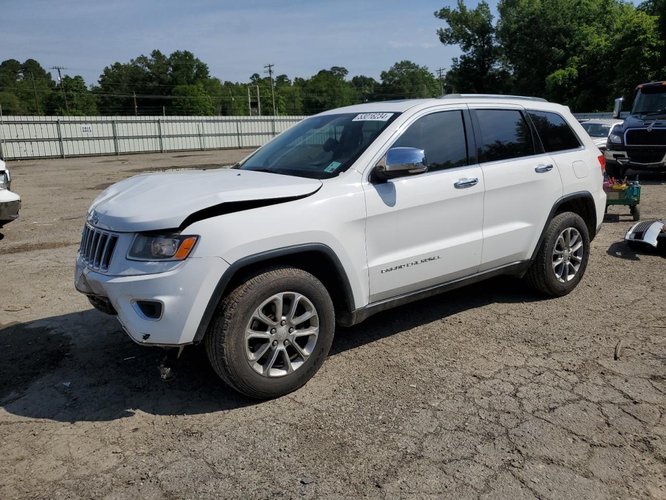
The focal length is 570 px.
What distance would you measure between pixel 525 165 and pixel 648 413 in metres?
2.28

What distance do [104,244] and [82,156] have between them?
112ft

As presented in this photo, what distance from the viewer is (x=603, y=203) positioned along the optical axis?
567 centimetres

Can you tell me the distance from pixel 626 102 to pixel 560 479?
123 ft

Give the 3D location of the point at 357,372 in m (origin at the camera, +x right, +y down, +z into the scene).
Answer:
(0.17, 0.86, 3.98)

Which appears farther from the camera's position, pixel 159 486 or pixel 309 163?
pixel 309 163

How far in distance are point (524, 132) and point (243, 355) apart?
3224 mm

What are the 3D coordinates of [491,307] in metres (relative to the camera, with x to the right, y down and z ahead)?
(1.47, 0.53, 5.24)

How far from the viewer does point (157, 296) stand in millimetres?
3156

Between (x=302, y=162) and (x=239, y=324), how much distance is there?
4.97 ft

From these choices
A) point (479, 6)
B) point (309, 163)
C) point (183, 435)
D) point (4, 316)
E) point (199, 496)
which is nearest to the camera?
point (199, 496)

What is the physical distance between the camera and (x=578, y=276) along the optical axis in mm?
5457

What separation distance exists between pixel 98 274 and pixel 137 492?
4.29 feet

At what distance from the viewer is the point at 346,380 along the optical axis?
3852 mm

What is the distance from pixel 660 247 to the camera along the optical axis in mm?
6871

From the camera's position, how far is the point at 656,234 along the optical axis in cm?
688

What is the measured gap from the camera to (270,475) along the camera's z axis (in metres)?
2.84

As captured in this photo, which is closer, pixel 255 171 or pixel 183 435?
pixel 183 435

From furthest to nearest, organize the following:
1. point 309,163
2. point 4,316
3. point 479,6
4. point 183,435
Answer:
point 479,6 → point 4,316 → point 309,163 → point 183,435

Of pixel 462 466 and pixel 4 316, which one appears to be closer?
pixel 462 466

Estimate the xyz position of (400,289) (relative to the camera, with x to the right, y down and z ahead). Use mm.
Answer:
(490, 284, 4102)

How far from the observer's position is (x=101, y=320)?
16.7 ft

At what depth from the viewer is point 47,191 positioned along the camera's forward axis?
613 inches
